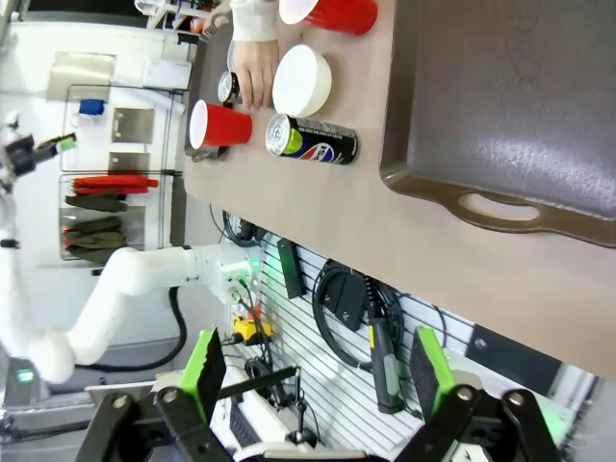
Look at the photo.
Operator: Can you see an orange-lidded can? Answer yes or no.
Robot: No
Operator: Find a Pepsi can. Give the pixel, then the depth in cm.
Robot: (313,141), 40.6 centimetres
